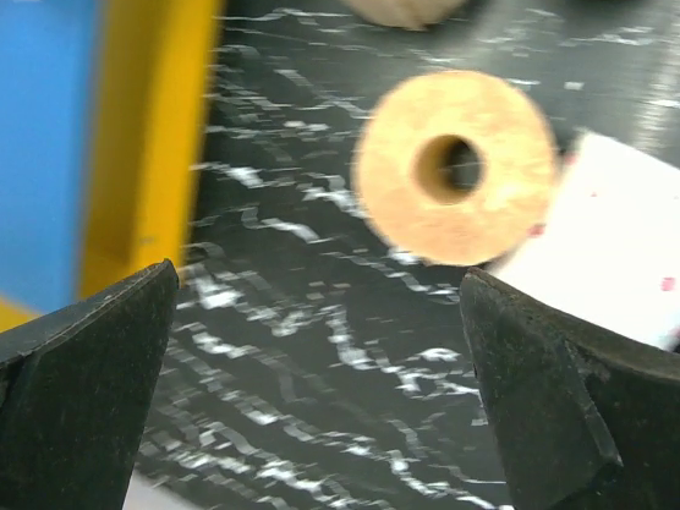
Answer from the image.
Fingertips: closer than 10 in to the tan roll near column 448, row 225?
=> yes
